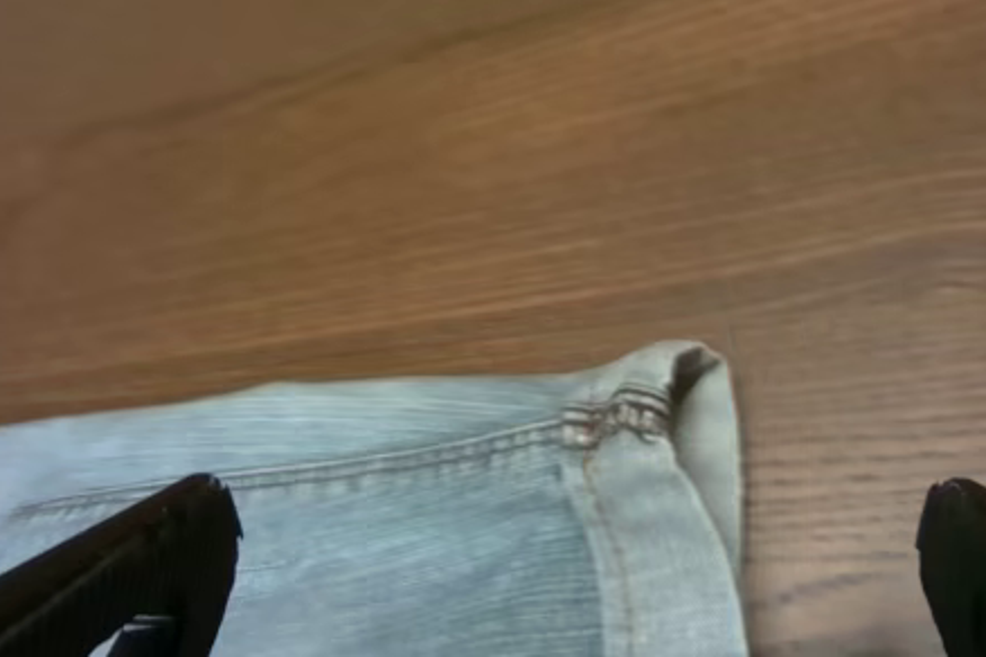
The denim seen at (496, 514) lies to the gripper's left.
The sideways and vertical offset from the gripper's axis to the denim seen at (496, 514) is 1.0 inches to the left and 4.0 inches down.
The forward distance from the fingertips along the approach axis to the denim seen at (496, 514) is 4.1 inches.
